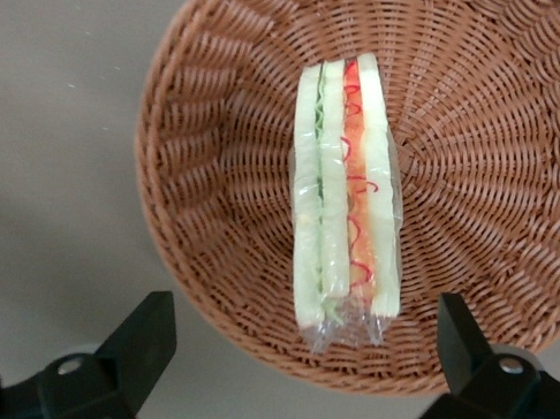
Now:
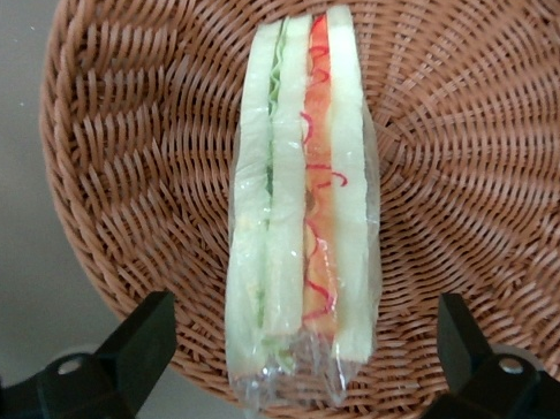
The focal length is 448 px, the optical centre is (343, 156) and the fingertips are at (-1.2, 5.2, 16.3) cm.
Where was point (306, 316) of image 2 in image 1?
[353, 285]
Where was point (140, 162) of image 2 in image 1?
[204, 175]
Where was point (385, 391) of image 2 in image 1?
[402, 361]
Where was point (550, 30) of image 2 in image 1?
[531, 69]
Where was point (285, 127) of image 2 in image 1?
[329, 148]
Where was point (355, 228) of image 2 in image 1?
[385, 222]
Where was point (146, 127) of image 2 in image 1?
[210, 146]
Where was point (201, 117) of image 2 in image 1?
[253, 139]
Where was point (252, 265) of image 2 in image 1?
[312, 249]
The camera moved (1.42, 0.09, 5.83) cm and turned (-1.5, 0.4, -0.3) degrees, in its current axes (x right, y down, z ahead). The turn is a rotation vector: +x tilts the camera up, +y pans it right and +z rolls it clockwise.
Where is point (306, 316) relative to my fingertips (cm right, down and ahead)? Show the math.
In image 1: (353, 285)
Lens distortion: small
Without the rotation = (353, 285) rotated by (1.5, -0.4, 0.3) degrees = (349, 272)
Shift in y = 272 - 316 = -44 px
Pixels from centre = 272 - 156 = 116 px
Depth = (focal length * move down - pixels from centre * move ahead) / shift = (448 * 0.09 - 116 * 5.83) / (-44) = (40.32 - 676.28) / (-44) = -635.96 / (-44) = 14.5 cm
Right of the camera = (x - centre x) * depth / focal length = (306 - 343) * 14.5 / 448 = -1.2 cm
Down from the camera = (y - centre y) * depth / focal length = (316 - 156) * 14.5 / 448 = 5.2 cm
From the fingertips = (right, down, depth) - fingertips = (-1.2, 5.2, 14.5) - (-1.2, 5.2, 16.3) = (0.0, 0.0, -1.8) cm
If I closed now, would that point be between the fingertips? yes
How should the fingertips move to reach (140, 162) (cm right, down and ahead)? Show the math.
In image 1: (204, 175)
Lens distortion: small
Without the rotation = (204, 175) rotated by (1.5, -0.4, 0.3) degrees = (201, 163)
Shift in x = 201 - 140 = 61 px
Pixels from centre = 201 - 343 = -142 px
Depth = (focal length * move right - pixels from centre * move ahead) / shift = (448 * 1.42 - (-142) * 5.83) / 61 = (636.16 - (-827.86)) / 61 = 1464.02 / 61 = 24.0 cm
Right of the camera = (x - centre x) * depth / focal length = (140 - 343) * 24.0 / 448 = -10.9 cm
Down from the camera = (y - centre y) * depth / focal length = (162 - 156) * 24.0 / 448 = 0.3 cm
From the fingertips = (right, down, depth) - fingertips = (-10.9, 0.3, 24.0) - (-1.2, 5.2, 16.3) = (-9.7, -4.9, 7.7) cm
If I closed now, would that point be between the fingertips? no
